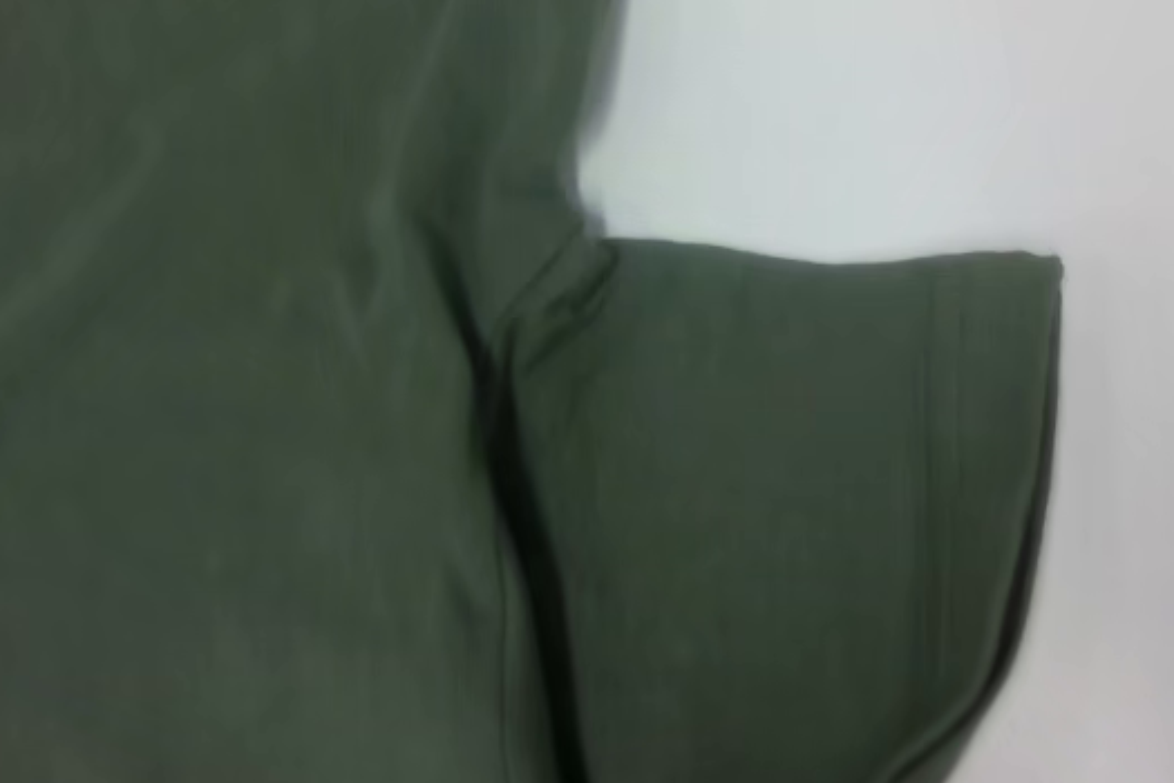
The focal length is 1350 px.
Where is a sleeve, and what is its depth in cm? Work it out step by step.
Position in the image: (788, 459)
Endpoints: (526, 562), (1029, 579)
Apparent span = sqrt((1029 - 526)**2 + (579 - 562)**2) = 503 px
Real span ~ 7.9 cm
Depth = focal length * real span / apparent span = 1350 * 7.9 / 503 = 21.2 cm
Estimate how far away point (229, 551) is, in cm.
25.7
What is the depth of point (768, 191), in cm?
24.1
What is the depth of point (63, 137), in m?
0.317
